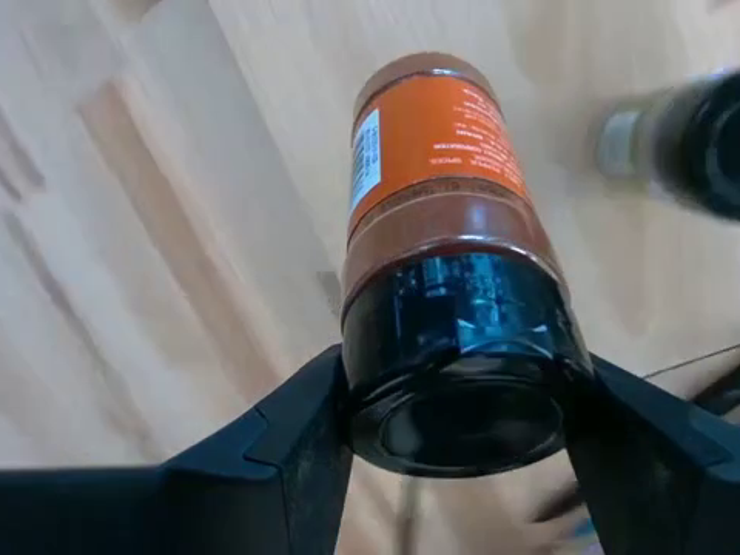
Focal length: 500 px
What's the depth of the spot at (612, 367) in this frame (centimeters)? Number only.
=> 8.8
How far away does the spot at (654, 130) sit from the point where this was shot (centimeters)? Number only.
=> 16.1
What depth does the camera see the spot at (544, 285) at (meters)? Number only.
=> 0.084
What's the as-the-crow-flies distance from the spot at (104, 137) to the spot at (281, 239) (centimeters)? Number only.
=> 12.5
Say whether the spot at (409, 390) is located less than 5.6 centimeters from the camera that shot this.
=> no
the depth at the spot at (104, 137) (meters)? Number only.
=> 0.321
